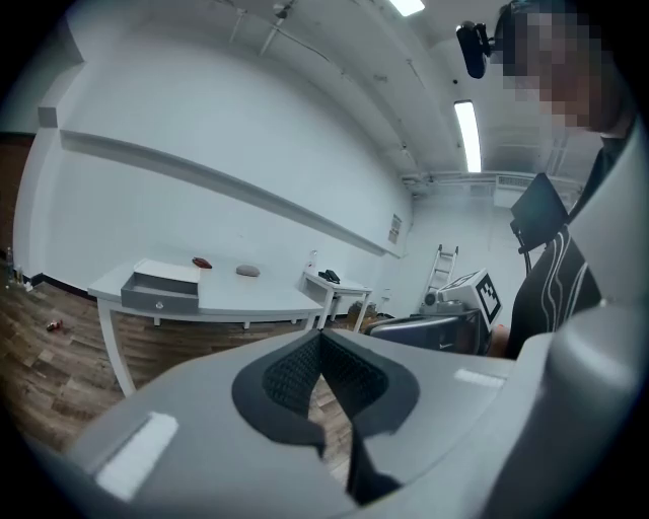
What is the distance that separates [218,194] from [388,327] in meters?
1.59

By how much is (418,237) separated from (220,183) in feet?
12.29

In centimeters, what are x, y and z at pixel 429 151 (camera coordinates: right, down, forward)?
(185.0, -187.5, 204.2)

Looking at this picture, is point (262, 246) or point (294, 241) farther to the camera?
point (294, 241)

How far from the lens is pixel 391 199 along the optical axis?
2.67 meters

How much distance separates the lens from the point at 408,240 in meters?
3.38

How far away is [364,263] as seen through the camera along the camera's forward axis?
2.66m

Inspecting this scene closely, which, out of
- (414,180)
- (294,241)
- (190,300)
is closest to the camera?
(190,300)

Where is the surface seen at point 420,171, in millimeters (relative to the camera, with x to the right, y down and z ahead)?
(1817, -1633, 2380)

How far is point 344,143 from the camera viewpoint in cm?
173.7

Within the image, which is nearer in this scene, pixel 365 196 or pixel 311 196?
pixel 311 196

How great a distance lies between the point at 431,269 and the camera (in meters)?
2.87

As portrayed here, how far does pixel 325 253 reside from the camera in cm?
206.1

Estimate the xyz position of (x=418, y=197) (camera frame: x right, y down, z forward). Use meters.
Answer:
(2.353, -1.527, 3.316)

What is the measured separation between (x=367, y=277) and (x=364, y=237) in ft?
2.77

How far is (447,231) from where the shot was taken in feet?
8.92

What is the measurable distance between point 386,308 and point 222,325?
3.35 m

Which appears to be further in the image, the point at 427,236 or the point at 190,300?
the point at 427,236

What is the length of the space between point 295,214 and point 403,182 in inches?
100.18

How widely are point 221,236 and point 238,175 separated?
0.57 m

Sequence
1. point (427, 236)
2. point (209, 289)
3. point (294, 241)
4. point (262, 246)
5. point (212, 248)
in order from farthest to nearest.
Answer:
point (427, 236), point (294, 241), point (262, 246), point (212, 248), point (209, 289)

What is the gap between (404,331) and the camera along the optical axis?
133 millimetres

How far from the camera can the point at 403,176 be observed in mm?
2677
